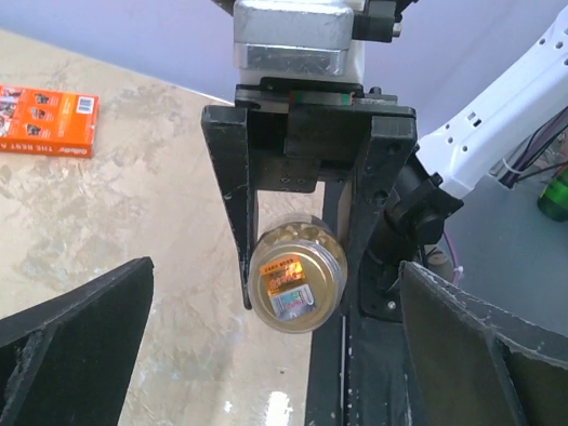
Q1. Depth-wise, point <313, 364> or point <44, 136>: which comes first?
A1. Point <313, 364> and point <44, 136> differ in depth, and the closer of them is point <313, 364>.

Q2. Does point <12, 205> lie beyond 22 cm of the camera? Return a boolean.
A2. True

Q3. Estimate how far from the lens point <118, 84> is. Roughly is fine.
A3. The distance between the lens and point <118, 84> is 64 cm.

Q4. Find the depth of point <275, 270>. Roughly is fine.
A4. The estimated depth of point <275, 270> from the camera is 19 cm.

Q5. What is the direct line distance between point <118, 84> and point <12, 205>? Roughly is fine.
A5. Point <118, 84> and point <12, 205> are 27 cm apart.

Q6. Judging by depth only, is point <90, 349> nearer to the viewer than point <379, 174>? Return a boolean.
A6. True

